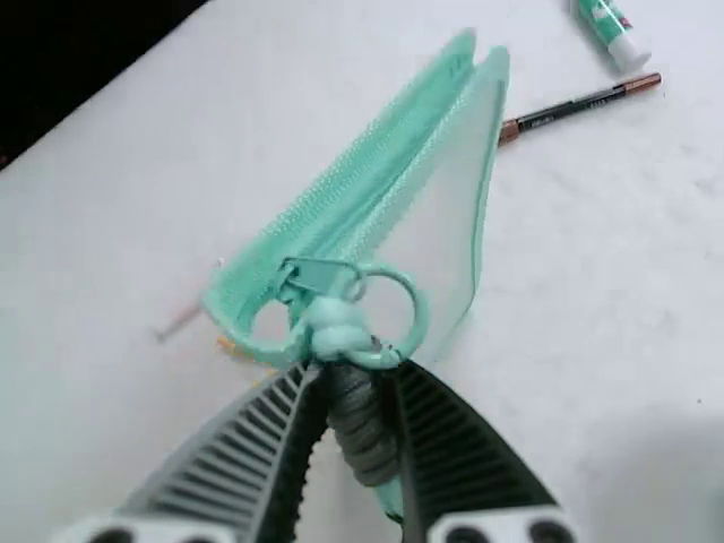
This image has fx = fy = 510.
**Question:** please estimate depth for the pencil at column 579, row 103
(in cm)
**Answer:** 33.4 cm

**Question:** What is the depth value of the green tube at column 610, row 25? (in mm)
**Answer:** 330 mm

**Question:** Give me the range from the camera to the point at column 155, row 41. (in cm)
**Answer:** 42.8 cm

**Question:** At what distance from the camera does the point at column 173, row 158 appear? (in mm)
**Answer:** 398 mm

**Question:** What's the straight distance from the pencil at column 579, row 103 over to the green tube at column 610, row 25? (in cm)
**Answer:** 5.2 cm

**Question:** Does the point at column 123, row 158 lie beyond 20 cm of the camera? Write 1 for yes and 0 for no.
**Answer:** 1

